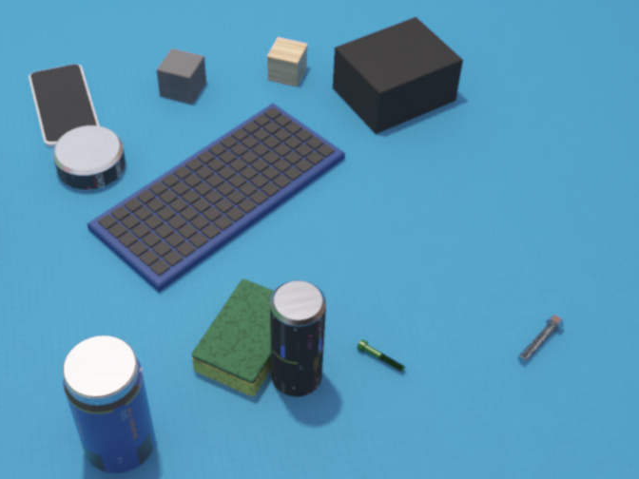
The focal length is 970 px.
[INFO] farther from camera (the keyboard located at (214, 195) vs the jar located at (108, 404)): The keyboard
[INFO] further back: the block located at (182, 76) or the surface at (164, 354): The block located at (182, 76)
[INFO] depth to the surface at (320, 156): 119.6 cm
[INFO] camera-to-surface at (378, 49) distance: 124.8 cm
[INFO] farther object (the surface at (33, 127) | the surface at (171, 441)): The surface at (33, 127)
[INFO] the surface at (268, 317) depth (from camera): 101.8 cm
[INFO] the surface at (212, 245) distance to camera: 110.3 cm
